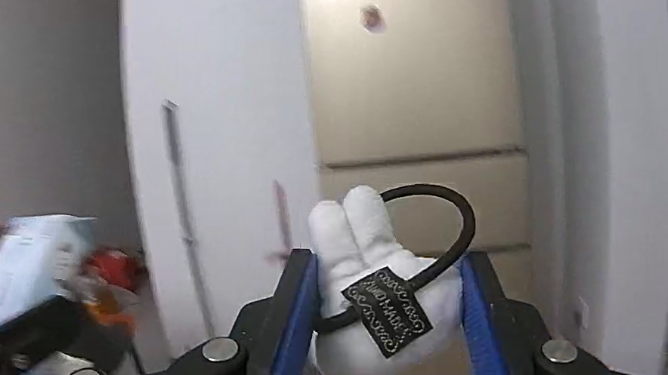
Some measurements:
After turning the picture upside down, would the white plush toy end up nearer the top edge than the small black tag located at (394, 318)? no
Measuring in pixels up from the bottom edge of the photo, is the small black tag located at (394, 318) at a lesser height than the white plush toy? yes
